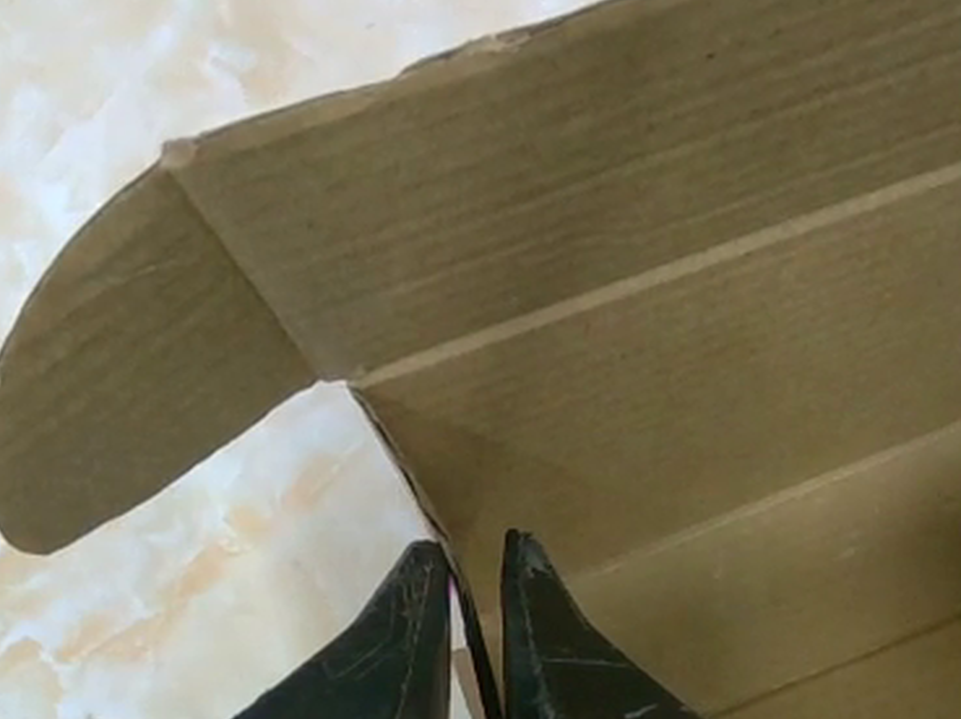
How far forward along the approach axis does the cardboard at 819,277 sit relative to the gripper's fingertips? A rough figure will do. Around 3 cm forward.
Operator question: is the cardboard at 819,277 on the right of the gripper? True or false? true
